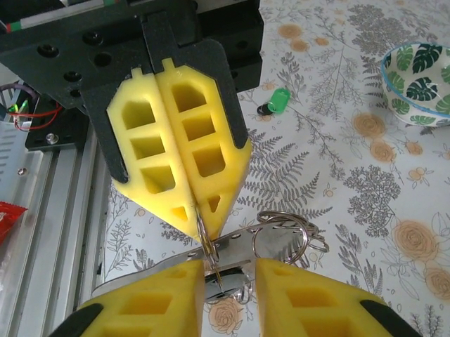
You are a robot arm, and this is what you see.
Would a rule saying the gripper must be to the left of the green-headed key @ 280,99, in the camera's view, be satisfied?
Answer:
yes
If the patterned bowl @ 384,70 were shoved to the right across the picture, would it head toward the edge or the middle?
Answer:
the edge
